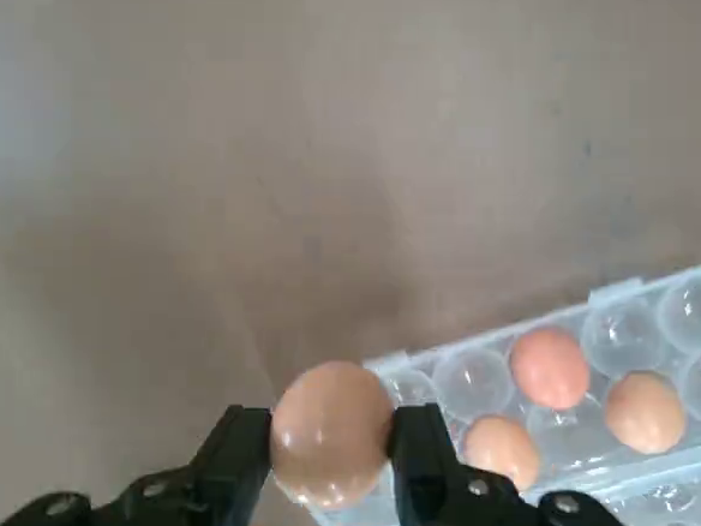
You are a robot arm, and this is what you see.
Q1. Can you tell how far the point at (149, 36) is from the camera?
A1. About 310 mm

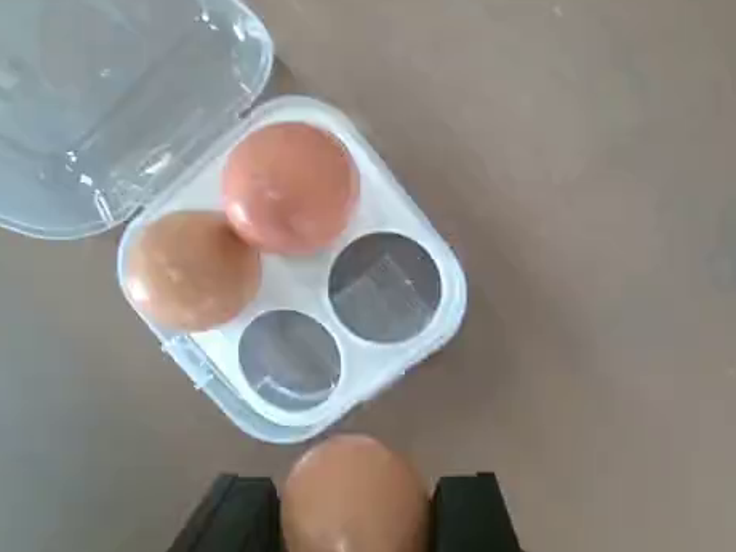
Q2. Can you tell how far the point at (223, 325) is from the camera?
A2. About 232 mm

